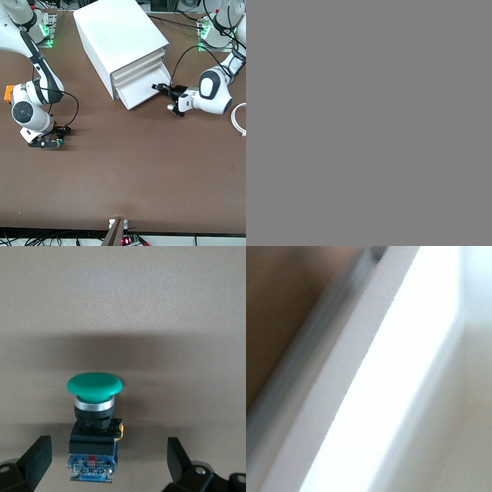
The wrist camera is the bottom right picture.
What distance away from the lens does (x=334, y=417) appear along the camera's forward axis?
0.147m

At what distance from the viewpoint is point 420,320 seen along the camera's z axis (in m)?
0.257

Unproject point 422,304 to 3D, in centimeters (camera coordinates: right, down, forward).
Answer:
(3.0, -3.7, 25.1)

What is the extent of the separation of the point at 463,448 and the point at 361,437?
0.129 metres

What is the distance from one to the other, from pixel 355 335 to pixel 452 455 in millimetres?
205

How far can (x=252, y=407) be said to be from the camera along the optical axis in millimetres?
255

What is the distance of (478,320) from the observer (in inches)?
11.69

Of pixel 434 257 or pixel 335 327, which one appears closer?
pixel 434 257

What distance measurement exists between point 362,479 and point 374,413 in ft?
0.132

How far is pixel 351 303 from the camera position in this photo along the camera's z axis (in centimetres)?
28.8

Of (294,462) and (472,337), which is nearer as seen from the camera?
(294,462)

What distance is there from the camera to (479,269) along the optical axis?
0.881 ft

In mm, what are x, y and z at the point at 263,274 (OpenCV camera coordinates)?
(-55, -49, 219)

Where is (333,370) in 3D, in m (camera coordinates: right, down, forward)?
(-0.013, 0.000, 0.154)

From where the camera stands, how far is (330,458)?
21.2 cm

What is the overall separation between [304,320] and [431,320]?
0.079 meters

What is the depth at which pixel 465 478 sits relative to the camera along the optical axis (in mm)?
325

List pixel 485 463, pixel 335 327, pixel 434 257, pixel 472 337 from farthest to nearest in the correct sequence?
pixel 485 463 → pixel 472 337 → pixel 335 327 → pixel 434 257

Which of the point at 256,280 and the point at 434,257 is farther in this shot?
the point at 434,257

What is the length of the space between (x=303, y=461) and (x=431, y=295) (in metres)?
0.147

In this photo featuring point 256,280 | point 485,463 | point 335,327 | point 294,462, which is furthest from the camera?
point 485,463

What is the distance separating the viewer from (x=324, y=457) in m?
0.145
